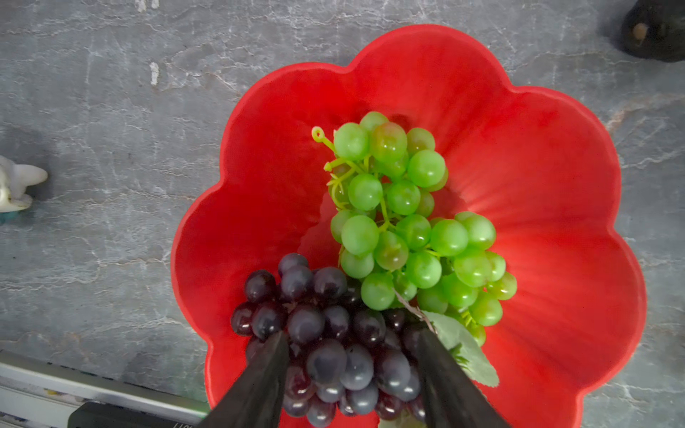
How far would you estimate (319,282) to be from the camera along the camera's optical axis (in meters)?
0.127

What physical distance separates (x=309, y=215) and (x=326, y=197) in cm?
1.9

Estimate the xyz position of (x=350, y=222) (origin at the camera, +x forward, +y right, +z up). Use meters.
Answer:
(0.120, 0.003, -0.005)

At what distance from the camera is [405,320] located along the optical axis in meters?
0.134

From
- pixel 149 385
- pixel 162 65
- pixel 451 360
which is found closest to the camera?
pixel 451 360

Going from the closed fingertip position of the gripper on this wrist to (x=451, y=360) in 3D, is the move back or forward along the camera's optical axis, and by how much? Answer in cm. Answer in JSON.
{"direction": "back", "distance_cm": 1.9}

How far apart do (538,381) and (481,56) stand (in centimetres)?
18.1

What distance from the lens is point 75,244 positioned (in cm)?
19.0

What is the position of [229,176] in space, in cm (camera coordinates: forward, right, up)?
(13.3, -6.4, 1.8)

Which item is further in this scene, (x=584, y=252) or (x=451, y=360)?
(x=584, y=252)

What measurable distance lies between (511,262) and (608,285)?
1.84 inches

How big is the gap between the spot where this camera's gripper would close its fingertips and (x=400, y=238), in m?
0.061

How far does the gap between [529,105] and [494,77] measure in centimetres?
2.4

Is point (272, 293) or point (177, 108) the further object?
point (177, 108)

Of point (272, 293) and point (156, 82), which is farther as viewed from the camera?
point (156, 82)

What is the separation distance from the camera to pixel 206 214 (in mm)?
136

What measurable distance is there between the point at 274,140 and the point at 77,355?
23.6 cm

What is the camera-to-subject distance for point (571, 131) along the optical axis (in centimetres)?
13.0

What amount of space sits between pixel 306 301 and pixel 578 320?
163 mm

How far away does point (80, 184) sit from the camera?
18.7cm

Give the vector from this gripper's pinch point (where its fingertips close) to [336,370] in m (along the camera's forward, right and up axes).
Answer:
(0.017, -0.003, -0.018)

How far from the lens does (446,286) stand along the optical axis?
136 mm

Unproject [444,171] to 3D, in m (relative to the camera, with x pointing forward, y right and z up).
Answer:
(0.130, 0.054, 0.020)

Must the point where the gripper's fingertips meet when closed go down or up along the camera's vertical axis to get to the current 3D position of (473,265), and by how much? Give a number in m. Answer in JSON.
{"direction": "up", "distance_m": 0.025}

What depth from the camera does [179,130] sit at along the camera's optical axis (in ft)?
0.598

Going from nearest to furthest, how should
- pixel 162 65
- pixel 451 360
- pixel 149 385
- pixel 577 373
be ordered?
1. pixel 451 360
2. pixel 577 373
3. pixel 162 65
4. pixel 149 385

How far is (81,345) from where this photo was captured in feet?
0.640
